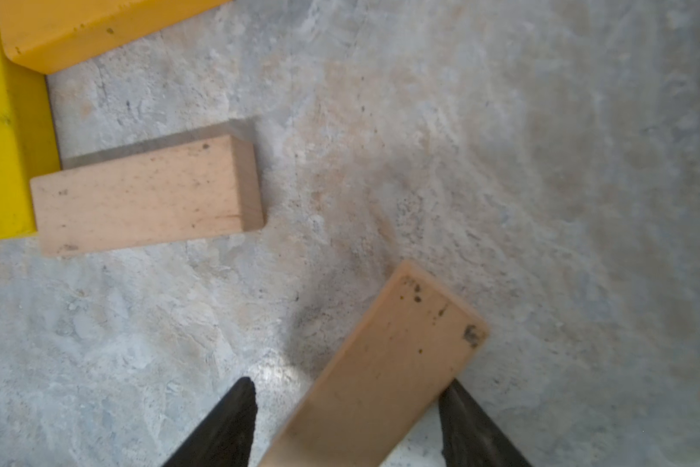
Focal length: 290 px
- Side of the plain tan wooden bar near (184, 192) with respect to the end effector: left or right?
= left
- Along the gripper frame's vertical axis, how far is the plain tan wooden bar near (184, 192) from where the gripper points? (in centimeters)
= up by 5.2
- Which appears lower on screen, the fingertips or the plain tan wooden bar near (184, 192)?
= The fingertips.
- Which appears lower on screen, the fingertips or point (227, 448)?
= Point (227, 448).
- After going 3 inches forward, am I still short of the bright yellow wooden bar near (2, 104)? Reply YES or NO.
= NO.
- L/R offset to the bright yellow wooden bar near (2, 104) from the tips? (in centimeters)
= left by 13.4
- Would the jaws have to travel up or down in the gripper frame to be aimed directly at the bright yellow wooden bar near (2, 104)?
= up
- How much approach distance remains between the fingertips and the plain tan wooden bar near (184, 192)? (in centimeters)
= 2.9
